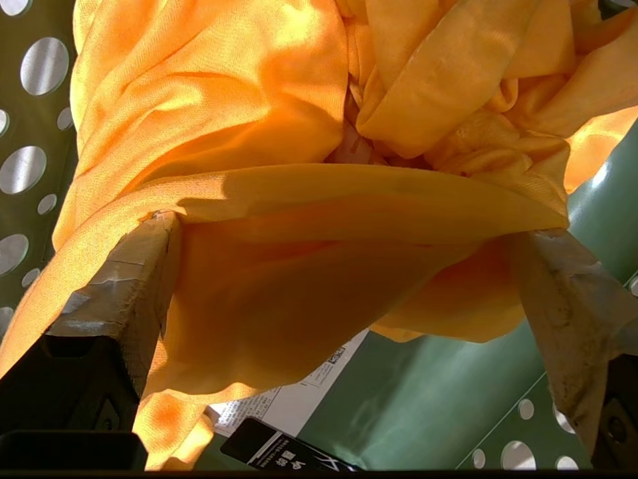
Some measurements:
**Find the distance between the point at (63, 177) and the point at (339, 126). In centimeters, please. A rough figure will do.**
About 11 centimetres.

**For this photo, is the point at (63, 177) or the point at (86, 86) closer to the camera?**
The point at (86, 86).

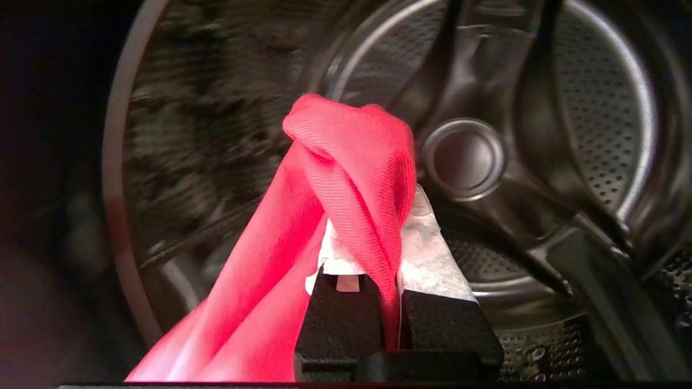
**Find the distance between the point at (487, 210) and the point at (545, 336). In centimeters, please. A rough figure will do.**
About 19 centimetres.

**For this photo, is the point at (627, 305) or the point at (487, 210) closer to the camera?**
The point at (627, 305).

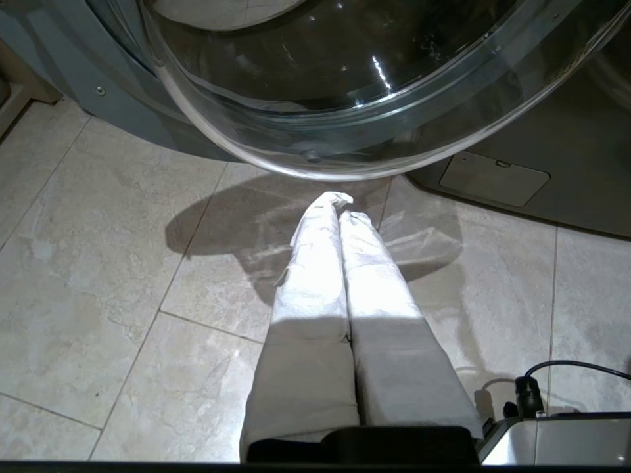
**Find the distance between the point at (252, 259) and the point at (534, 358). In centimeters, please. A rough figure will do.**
About 53 centimetres.

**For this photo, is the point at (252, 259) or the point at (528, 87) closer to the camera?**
The point at (528, 87).

